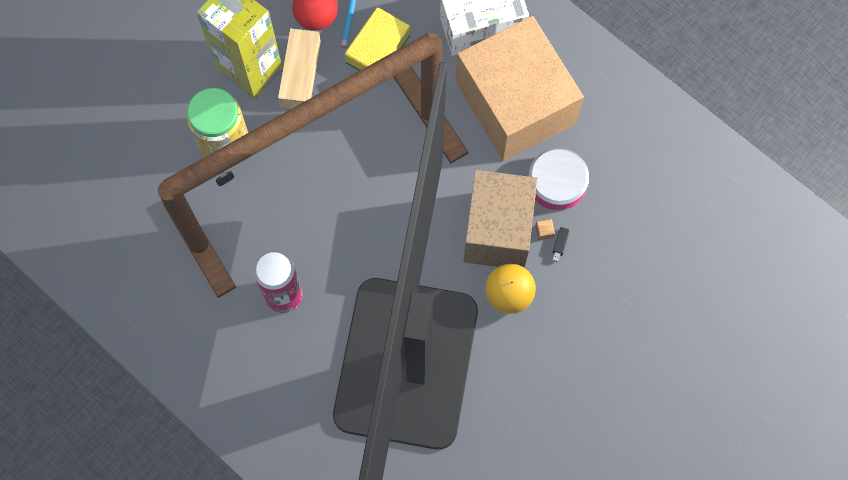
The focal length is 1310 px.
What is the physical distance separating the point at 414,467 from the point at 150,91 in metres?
0.671

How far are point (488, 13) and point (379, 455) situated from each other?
0.713 meters

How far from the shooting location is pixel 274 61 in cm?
187.8

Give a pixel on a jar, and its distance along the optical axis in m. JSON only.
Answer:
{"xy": [214, 119], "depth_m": 1.772}

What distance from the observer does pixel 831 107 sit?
2824 mm

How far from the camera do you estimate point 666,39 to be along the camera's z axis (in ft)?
9.420

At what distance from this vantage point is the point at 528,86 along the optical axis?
181.3cm

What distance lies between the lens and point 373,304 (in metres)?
1.813

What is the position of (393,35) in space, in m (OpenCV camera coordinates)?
(-0.044, -0.298, 1.909)

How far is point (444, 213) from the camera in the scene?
1863mm

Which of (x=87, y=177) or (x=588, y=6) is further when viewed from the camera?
(x=588, y=6)

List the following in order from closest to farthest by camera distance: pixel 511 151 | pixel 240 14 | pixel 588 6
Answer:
pixel 240 14
pixel 511 151
pixel 588 6

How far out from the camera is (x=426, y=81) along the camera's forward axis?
176.4cm

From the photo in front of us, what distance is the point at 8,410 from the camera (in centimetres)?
262.5

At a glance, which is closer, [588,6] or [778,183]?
[778,183]

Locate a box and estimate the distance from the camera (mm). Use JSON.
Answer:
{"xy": [241, 43], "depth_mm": 1742}

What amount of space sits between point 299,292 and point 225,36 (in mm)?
358

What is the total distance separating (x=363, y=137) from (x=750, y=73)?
125.9 cm

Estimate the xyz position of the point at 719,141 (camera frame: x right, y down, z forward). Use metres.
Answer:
(0.428, -0.143, 1.897)
